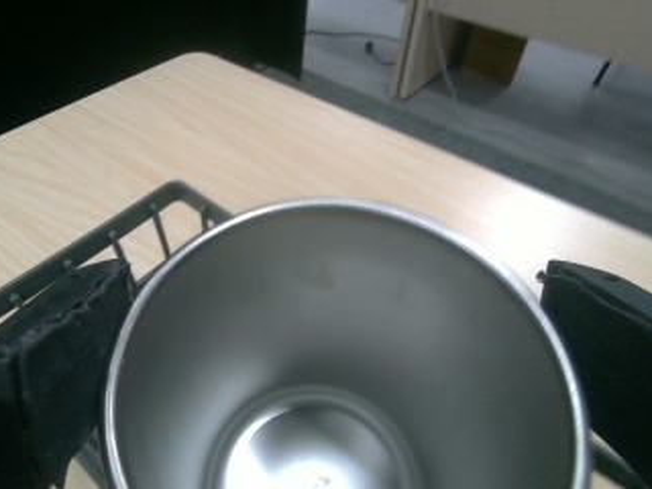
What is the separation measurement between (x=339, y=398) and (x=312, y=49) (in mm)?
2024

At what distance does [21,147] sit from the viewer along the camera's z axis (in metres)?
0.35

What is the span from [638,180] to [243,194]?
5.011ft

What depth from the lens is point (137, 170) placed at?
0.34 meters

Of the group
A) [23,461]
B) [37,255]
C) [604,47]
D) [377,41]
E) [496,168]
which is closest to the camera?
[23,461]

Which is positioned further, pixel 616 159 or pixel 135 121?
pixel 616 159

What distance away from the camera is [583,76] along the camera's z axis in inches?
74.58

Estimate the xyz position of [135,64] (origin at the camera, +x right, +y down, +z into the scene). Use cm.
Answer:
(-42.0, -39.8, 94.1)

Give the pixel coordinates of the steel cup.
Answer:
[345,357]

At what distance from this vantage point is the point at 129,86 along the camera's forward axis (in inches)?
16.80

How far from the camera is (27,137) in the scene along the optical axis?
0.36 meters

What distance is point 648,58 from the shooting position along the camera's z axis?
1.21 m

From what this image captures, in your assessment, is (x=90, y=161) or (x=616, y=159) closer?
(x=90, y=161)

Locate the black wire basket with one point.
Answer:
[78, 253]

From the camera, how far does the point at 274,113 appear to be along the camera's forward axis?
409mm

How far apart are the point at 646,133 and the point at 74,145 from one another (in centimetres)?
186.6

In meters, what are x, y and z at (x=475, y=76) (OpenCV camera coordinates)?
(0.599, -0.678, 1.832)

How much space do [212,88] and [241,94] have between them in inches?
1.24

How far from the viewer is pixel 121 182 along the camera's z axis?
0.33 m
